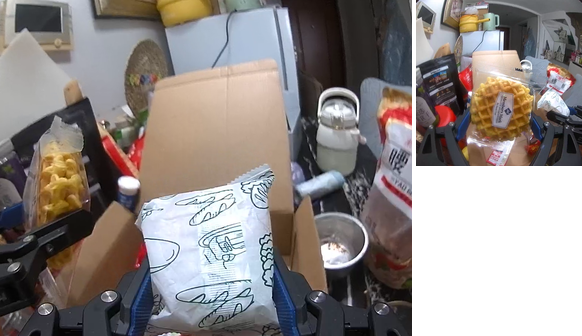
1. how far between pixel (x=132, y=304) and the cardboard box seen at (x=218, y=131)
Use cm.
28.9
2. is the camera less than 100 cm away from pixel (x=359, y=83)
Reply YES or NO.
NO
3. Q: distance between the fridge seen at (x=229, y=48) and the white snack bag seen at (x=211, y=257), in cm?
88.9
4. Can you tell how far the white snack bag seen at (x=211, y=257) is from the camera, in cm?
9.0
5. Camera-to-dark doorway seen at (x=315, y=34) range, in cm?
279.1
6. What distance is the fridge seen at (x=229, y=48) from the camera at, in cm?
81.5
